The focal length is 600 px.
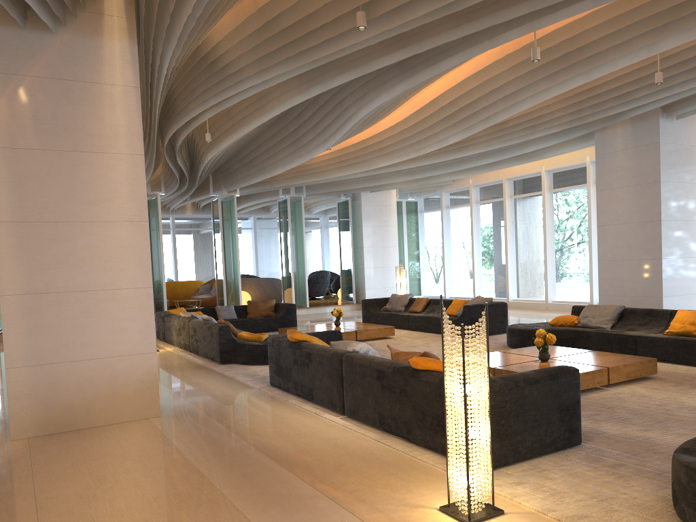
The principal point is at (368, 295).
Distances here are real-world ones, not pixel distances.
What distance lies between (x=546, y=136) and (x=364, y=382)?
27.1ft

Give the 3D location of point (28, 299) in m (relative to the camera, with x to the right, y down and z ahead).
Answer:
(-2.95, 0.03, 5.23)

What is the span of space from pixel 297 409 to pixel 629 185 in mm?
7348

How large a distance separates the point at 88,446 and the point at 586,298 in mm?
12149

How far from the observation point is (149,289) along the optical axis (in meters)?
5.74

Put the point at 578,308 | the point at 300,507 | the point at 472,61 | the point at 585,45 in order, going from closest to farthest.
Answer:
the point at 300,507
the point at 585,45
the point at 472,61
the point at 578,308

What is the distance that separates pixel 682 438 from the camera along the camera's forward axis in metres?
4.39

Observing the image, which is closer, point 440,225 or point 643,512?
point 643,512

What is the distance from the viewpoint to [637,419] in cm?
494

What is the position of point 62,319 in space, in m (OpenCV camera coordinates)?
(-2.72, 0.21, 5.36)

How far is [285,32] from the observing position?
242 inches

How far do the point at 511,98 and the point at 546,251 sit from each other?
705cm

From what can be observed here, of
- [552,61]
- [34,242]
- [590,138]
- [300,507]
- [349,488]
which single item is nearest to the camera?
[300,507]

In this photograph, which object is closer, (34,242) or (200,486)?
(200,486)

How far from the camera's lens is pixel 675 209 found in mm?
9947

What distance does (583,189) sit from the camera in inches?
562

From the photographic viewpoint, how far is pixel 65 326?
5.37 m

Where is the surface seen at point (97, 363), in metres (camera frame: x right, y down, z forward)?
(-2.48, 0.62, 5.52)

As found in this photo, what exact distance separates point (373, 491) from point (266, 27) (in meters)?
4.83

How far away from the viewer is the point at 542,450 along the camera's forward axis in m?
4.08

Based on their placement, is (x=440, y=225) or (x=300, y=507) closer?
(x=300, y=507)

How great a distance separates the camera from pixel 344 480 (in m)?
3.87

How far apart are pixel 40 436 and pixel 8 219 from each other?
6.22 feet
